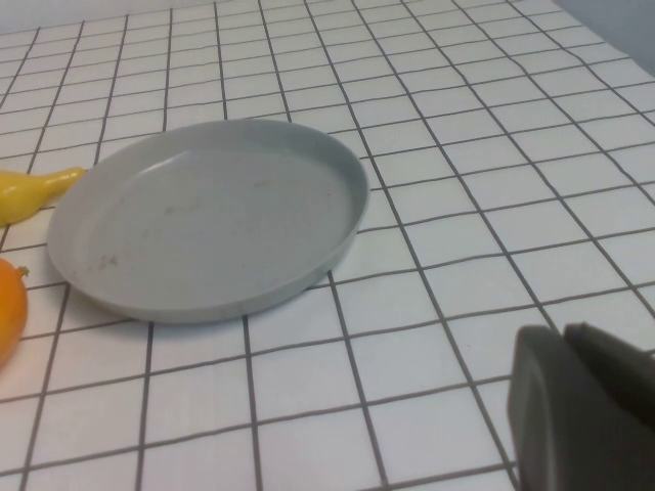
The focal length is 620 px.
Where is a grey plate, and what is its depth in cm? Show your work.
Pixel: (210, 215)
Endpoints: (51, 260), (367, 185)
Size in the image = sqrt((367 - 51)^2 + (260 - 185)^2) = 325 px
Actual size: about 19.4 cm
Depth = focal length * actual size / size in the image = 620 * 19.4 / 325 = 37.0 cm
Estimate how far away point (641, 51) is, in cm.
69.0
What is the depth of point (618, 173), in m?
0.420
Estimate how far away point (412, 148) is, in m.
0.464
